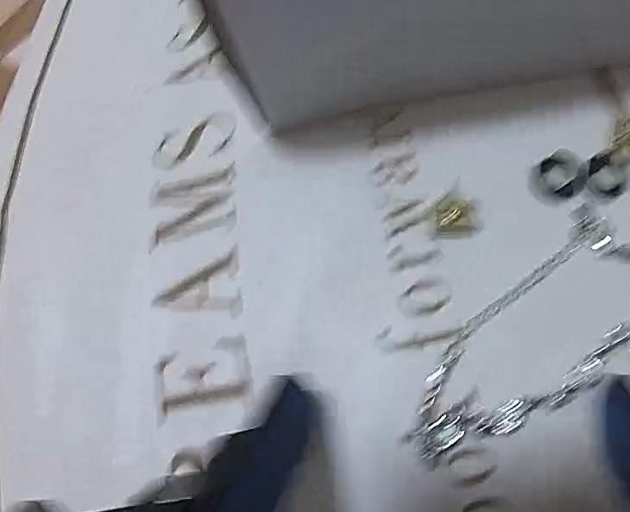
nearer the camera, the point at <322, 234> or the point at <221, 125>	point at <322, 234>
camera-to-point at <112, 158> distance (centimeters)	18
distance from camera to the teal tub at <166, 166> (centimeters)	not found
